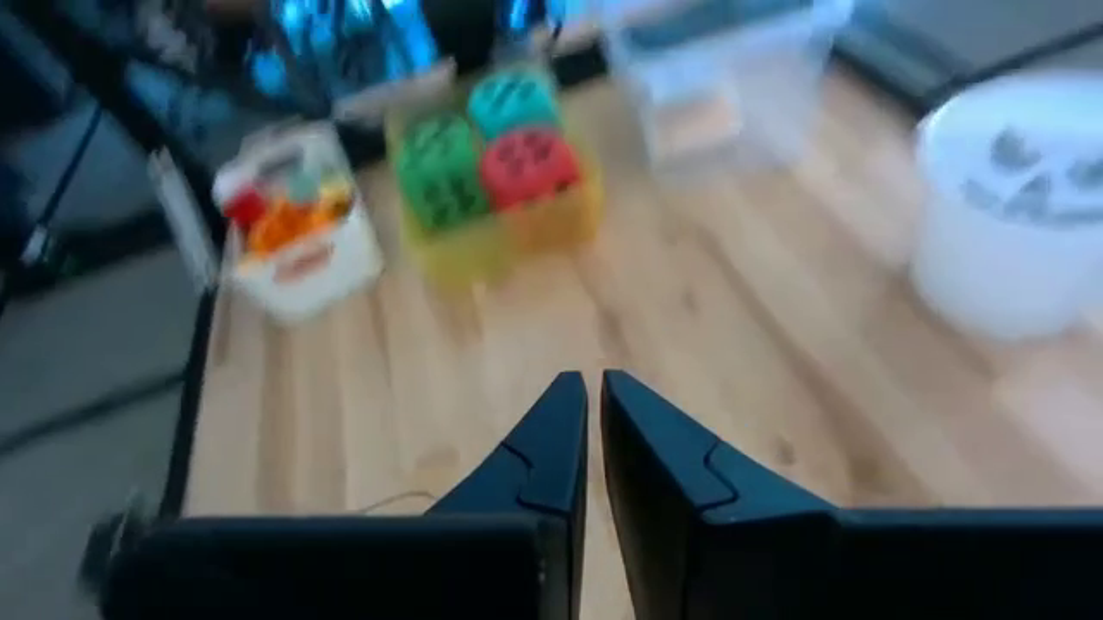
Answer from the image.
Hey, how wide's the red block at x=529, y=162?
8.3 cm
